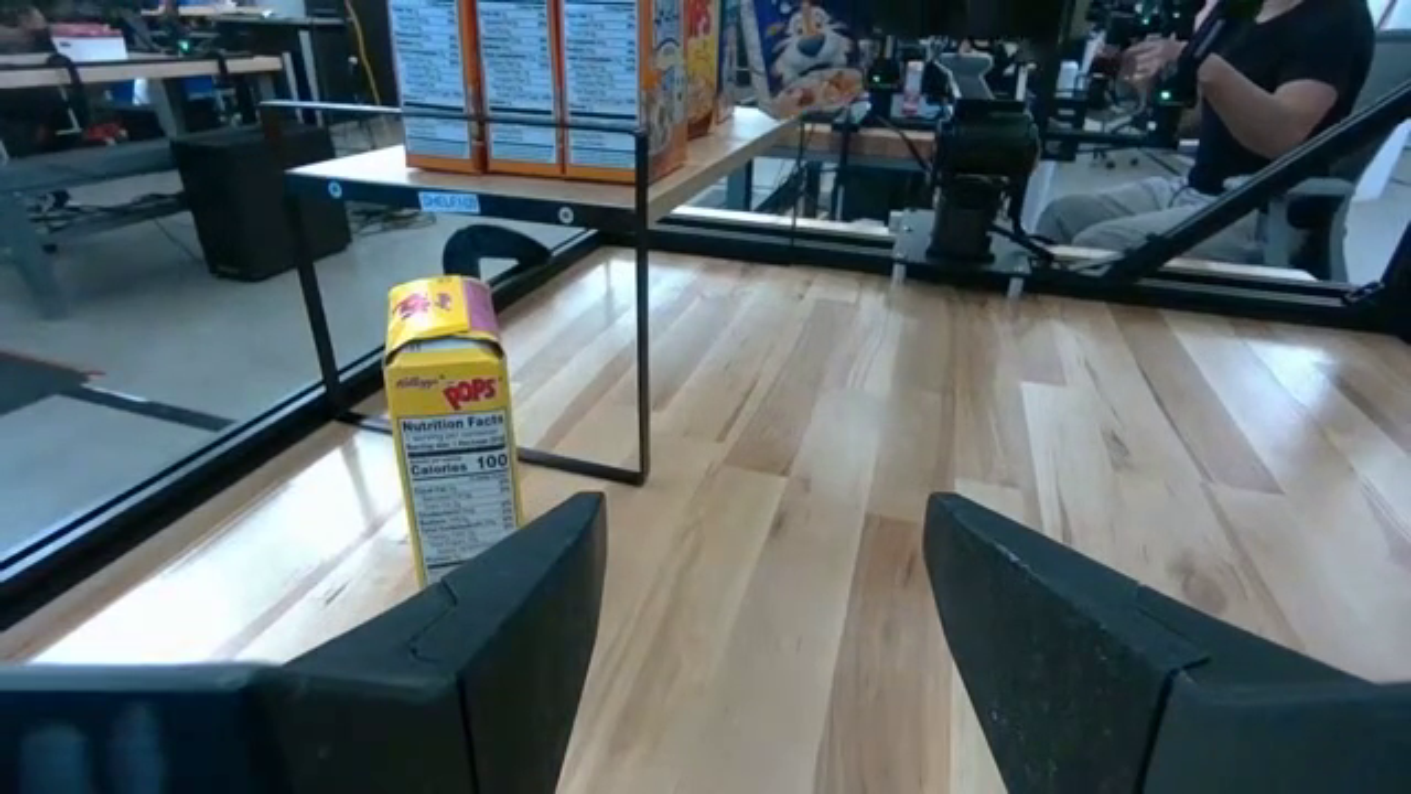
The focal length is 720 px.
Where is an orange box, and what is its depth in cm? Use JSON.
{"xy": [625, 54], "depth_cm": 32.2}
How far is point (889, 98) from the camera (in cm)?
178.8
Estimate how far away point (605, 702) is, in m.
0.27
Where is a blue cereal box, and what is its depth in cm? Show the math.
Location: (801, 36)
Edge pixels: (748, 60), (858, 55)
Apparent span = sqrt((858 - 748)^2 + (60 - 55)^2) = 110 px
Physical span ≈ 8.1 cm
Depth = focal length * physical span / apparent span = 720 * 8.1 / 110 = 53.0 cm
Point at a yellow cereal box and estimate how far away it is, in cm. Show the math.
Location: (444, 367)
Edge pixels: (395, 437), (511, 417)
Apparent span = sqrt((511 - 395)^2 + (437 - 417)^2) = 118 px
Physical span ≈ 4.0 cm
Depth = focal length * physical span / apparent span = 720 * 4.0 / 118 = 24.4 cm
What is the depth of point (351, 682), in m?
0.04
